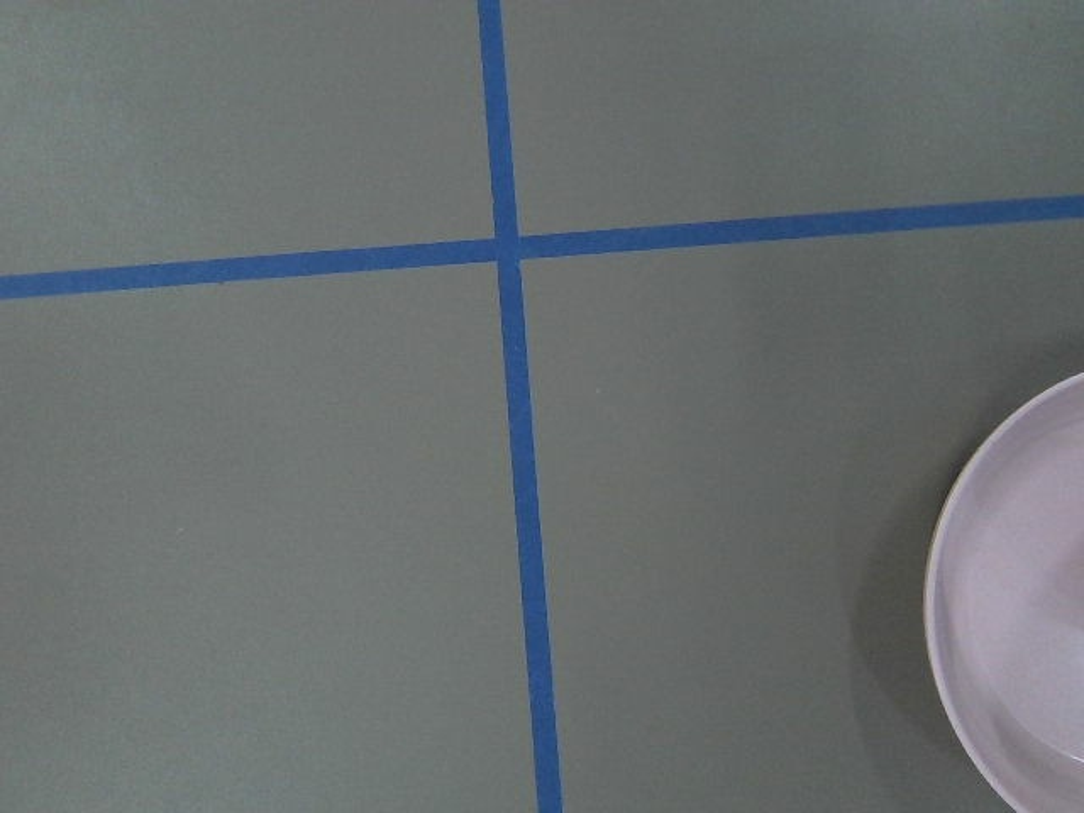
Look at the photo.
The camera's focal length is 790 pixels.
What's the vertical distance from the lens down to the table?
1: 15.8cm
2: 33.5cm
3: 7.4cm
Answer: 2
